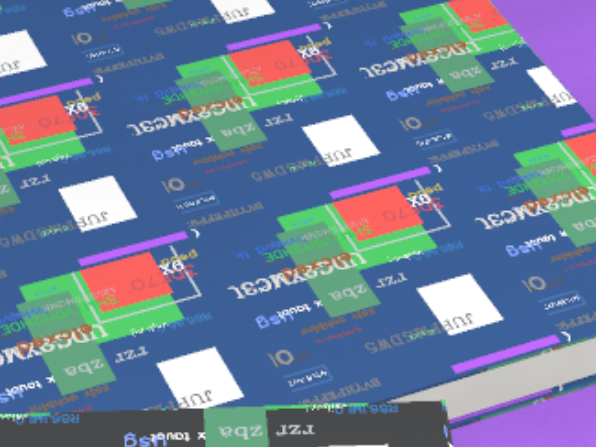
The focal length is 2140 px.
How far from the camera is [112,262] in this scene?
1.519ft

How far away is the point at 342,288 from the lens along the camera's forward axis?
459 millimetres

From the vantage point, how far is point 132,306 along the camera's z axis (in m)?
0.453

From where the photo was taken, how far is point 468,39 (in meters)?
0.529

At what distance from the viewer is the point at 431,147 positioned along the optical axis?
497 mm

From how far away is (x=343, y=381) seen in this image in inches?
17.25

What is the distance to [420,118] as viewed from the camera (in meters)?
0.505

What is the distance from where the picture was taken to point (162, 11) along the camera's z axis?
53.4 centimetres

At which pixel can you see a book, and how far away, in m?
[195, 119], 0.502 m
